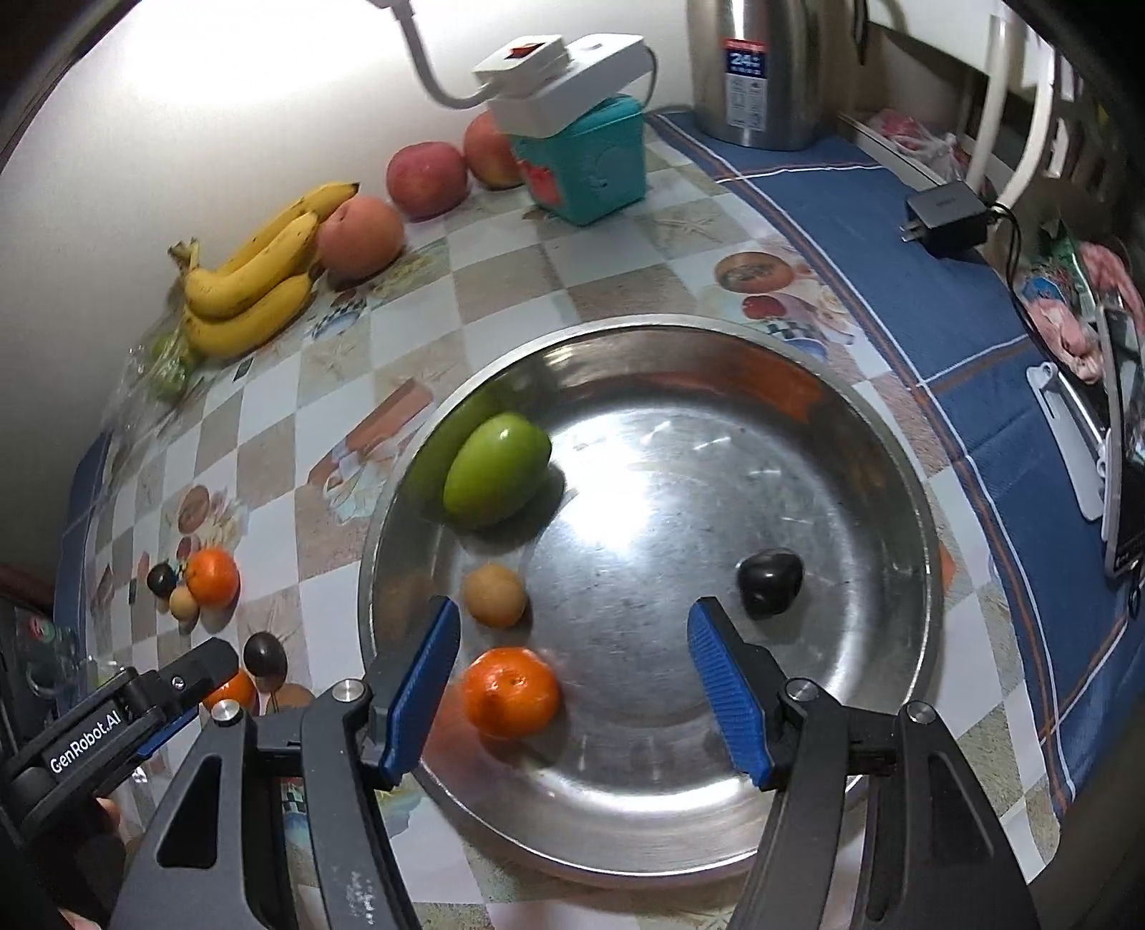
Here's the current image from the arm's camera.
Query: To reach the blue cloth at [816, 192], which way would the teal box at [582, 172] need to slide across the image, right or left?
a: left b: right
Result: b
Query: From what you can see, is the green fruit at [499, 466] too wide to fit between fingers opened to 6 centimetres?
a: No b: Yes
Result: a
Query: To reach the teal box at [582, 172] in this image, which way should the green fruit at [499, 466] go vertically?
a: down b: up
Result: b
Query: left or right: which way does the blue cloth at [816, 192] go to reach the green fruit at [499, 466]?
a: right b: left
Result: b
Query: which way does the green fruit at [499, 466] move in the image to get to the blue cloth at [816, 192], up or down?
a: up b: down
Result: a
